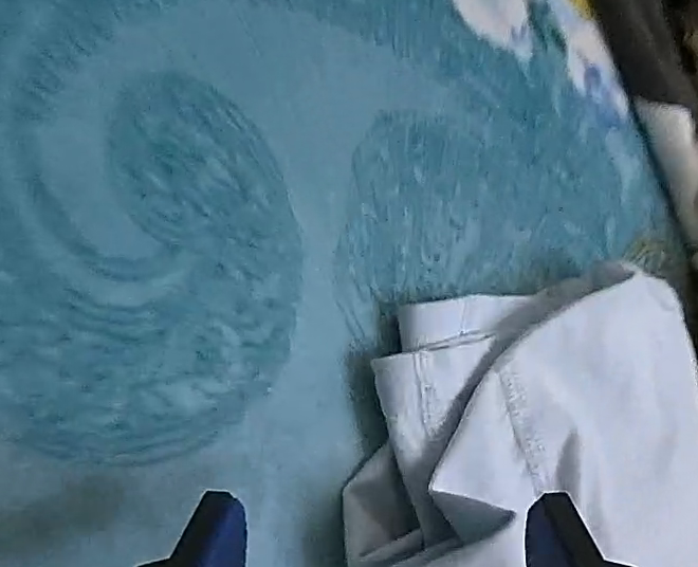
- Distance of point x=166, y=270 from camera < 100 millimetres? (yes/no)
- no
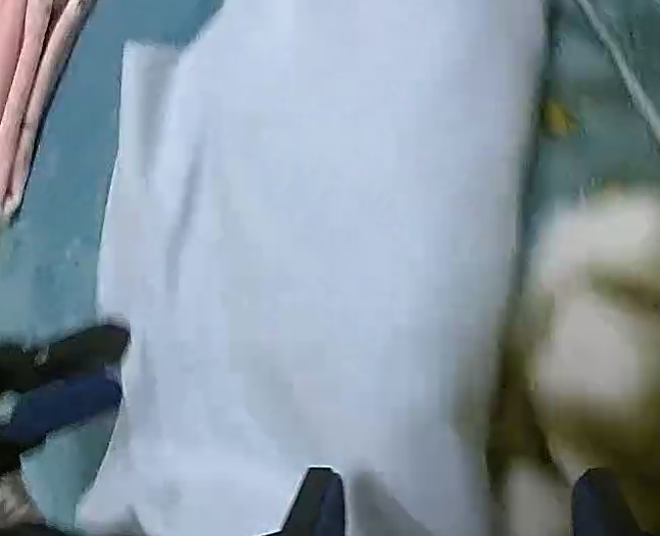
- Distance of point x=549, y=342 from camera < 59 millimetres? (yes/no)
- no
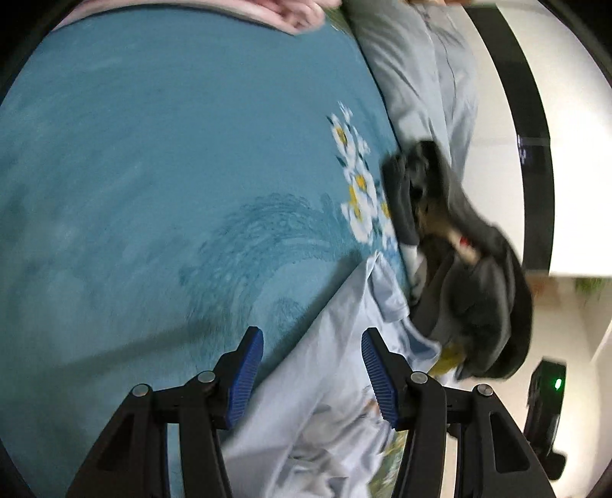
- Distance of point x=230, y=381 from camera < 40 millimetres? (yes/no)
- no
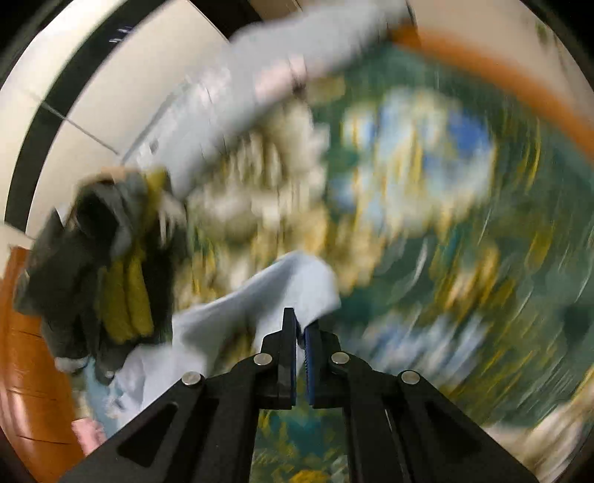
- Distance of point x=281, y=366 from camera < 58 millimetres? (yes/no)
- no
